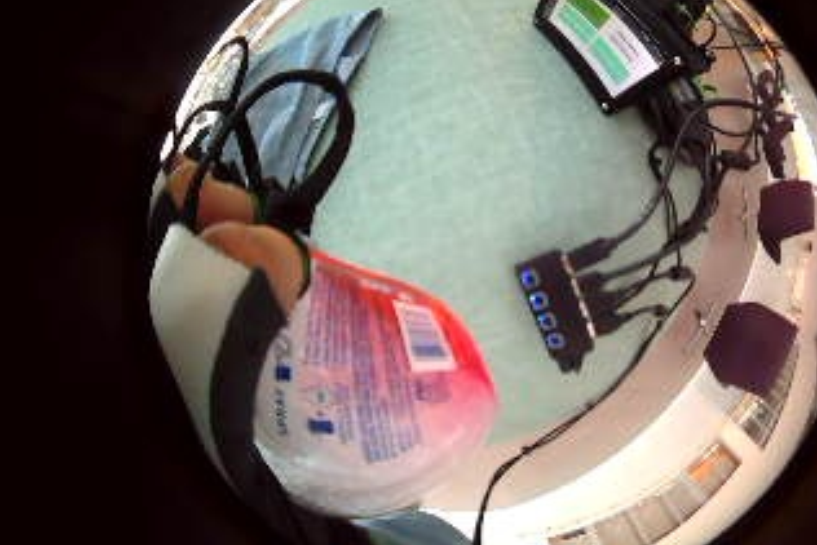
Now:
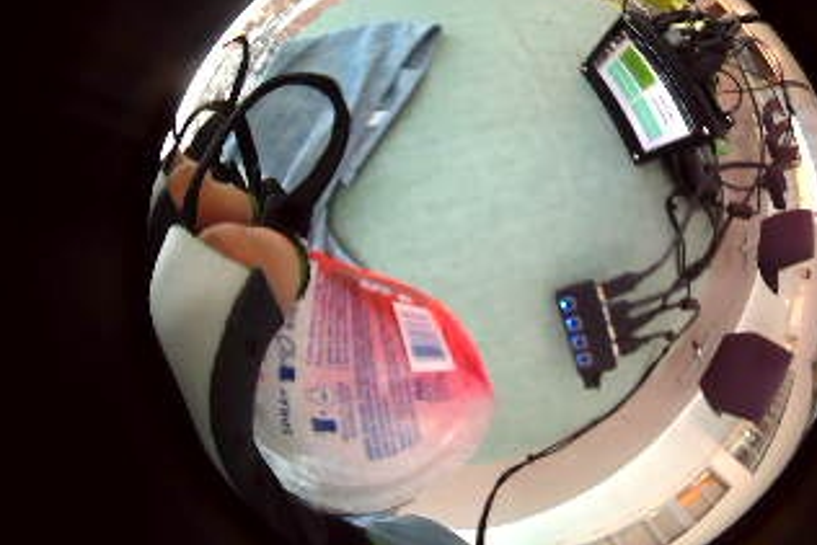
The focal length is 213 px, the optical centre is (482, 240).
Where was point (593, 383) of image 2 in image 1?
[573, 366]
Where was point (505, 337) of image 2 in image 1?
[467, 318]
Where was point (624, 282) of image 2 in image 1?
[595, 251]
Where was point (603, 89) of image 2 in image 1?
[558, 38]
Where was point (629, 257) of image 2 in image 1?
[606, 220]
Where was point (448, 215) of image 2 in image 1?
[392, 193]
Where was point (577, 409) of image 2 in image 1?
[562, 393]
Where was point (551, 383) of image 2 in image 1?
[529, 367]
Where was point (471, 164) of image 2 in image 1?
[411, 136]
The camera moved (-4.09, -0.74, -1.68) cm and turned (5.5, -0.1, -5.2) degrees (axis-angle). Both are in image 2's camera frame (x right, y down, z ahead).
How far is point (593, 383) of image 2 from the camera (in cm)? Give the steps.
Same point in image 1: (573, 366)
Lens distortion: too large to triangulate
Estimated depth ≈ 15.0 cm
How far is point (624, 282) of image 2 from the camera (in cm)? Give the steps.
Same point in image 1: (595, 251)
Lens distortion: too large to triangulate
Estimated depth ≈ 14.9 cm
